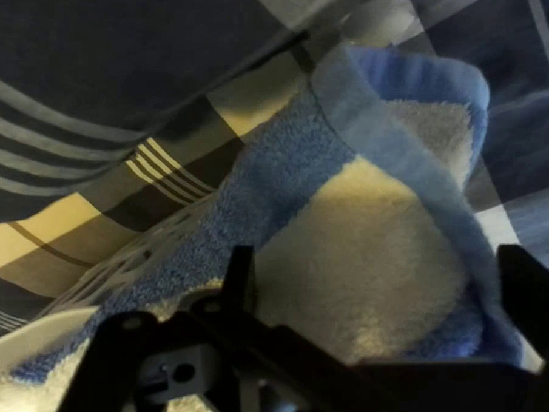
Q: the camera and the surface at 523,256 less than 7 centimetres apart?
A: no
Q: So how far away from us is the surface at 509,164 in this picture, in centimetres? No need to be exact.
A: 33 centimetres
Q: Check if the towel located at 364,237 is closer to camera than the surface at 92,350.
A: no
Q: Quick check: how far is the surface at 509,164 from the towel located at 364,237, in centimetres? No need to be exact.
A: 24 centimetres
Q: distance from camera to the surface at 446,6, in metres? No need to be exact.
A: 0.28 metres
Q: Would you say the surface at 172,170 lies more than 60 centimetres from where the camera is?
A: no
